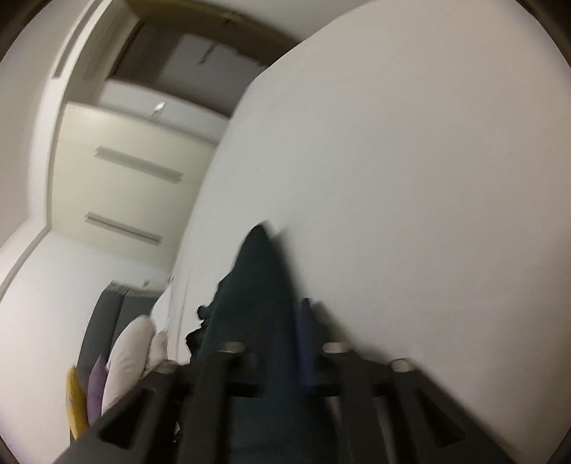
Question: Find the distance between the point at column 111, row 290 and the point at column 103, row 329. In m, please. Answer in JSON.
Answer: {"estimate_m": 0.44}

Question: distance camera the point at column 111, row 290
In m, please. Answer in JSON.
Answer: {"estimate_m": 1.56}

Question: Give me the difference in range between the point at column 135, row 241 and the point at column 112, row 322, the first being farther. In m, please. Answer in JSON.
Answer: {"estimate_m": 0.58}

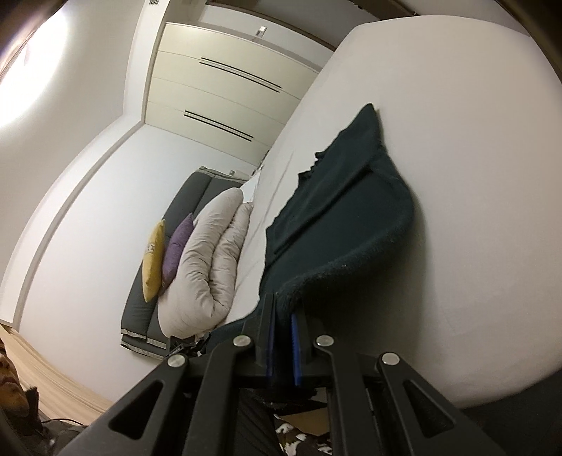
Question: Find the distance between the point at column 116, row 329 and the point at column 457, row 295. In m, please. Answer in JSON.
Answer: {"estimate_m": 1.94}

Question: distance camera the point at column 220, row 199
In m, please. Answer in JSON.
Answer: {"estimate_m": 1.24}

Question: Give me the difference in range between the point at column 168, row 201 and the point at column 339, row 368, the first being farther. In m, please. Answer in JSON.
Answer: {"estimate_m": 1.92}

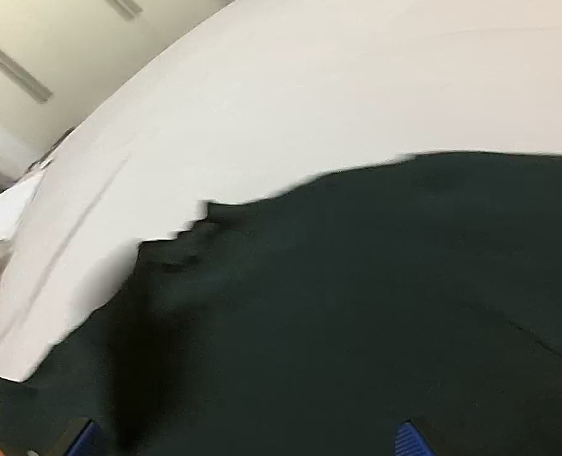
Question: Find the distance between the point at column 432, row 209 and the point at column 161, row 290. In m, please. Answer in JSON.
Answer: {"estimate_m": 0.22}

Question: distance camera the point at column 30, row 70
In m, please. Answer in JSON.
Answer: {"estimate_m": 1.62}

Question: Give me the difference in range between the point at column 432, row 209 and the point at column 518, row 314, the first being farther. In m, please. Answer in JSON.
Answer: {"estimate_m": 0.06}

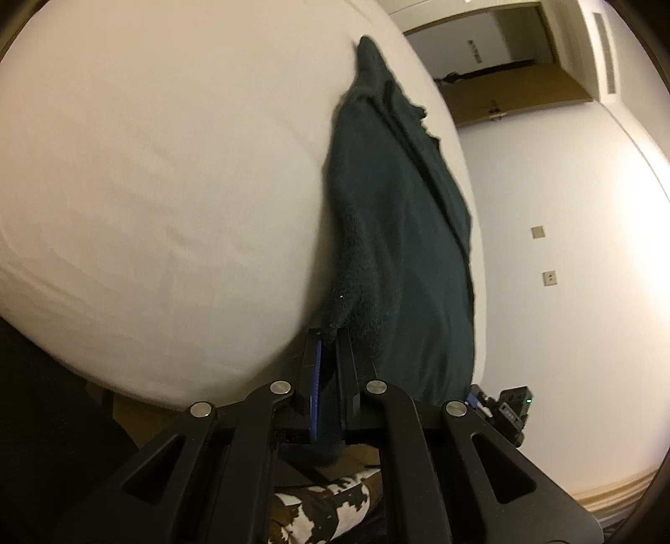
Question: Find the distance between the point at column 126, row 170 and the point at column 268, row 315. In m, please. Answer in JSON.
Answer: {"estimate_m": 0.10}

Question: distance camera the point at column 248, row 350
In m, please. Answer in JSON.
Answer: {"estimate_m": 0.12}

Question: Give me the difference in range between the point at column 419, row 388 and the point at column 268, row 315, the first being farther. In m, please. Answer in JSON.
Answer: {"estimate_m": 0.11}

